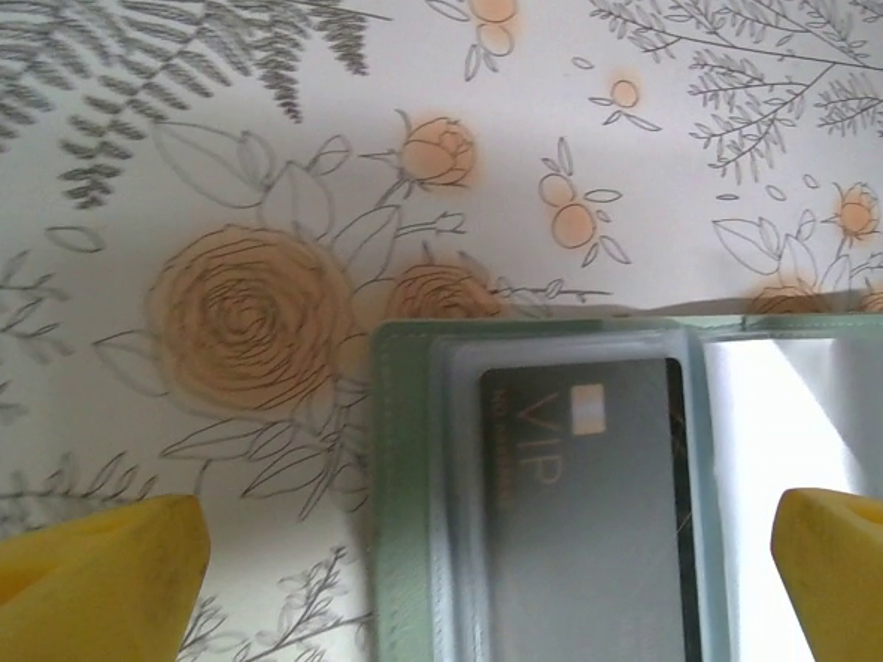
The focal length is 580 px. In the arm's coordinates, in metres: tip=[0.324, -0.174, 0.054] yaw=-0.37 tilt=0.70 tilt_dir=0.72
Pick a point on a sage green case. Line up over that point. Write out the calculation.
Sage green case: at (412, 631)
Spot straight below the gripper: (437, 489)
Gap right in the picture: about -0.005 m
Gap up in the picture: about -0.030 m
Picture right, in the arm's axes = (cos(yaw), sin(yaw)) = (cos(-0.37), sin(-0.37)) = (0.932, -0.362)
Picture up, in the arm's axes = (-sin(yaw), cos(yaw)) = (0.362, 0.932)
Move = gap right * picture right + gap up * picture up = -0.005 * (0.932, -0.362) + (-0.030) * (0.362, 0.932) = (-0.016, -0.026) m
Goal = tip + move = (0.324, -0.174) + (-0.016, -0.026) = (0.308, -0.200) m
Distance to move = sqrt((-0.016)^2 + (-0.026)^2) = 0.031 m
Lined up before moving (within 0.02 m)? 0.031 >= 0.02, so no
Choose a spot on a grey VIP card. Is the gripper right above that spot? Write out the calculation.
Grey VIP card: at (591, 571)
Spot straight below the gripper: (437, 489)
Gap right in the picture: about 0.035 m
Gap up in the picture: about -0.020 m
Picture right, in the arm's axes = (cos(yaw), sin(yaw)) = (cos(-0.37), sin(-0.37)) = (0.932, -0.362)
Picture up, in the arm's axes = (-sin(yaw), cos(yaw)) = (0.362, 0.932)
Move = gap right * picture right + gap up * picture up = 0.035 * (0.932, -0.362) + (-0.020) * (0.362, 0.932) = (0.025, -0.031) m
Goal = tip + move = (0.324, -0.174) + (0.025, -0.031) = (0.349, -0.205) m
Distance to move = sqrt(0.025^2 + (-0.031)^2) = 0.040 m
Lined up (within 0.02 m)? 0.040 >= 0.02, so no
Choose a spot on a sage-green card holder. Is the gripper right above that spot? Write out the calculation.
Sage-green card holder: at (564, 509)
Spot straight below the gripper: (437, 489)
Gap right in the picture: about 0.029 m
Gap up in the picture: about -0.006 m
Picture right, in the arm's axes = (cos(yaw), sin(yaw)) = (cos(-0.37), sin(-0.37)) = (0.932, -0.362)
Picture up, in the arm's axes = (-sin(yaw), cos(yaw)) = (0.362, 0.932)
Move = gap right * picture right + gap up * picture up = 0.029 * (0.932, -0.362) + (-0.006) * (0.362, 0.932) = (0.025, -0.016) m
Goal = tip + move = (0.324, -0.174) + (0.025, -0.016) = (0.349, -0.190) m
Distance to move = sqrt(0.025^2 + (-0.016)^2) = 0.030 m
Lined up (within 0.02 m)? 0.030 >= 0.02, so no
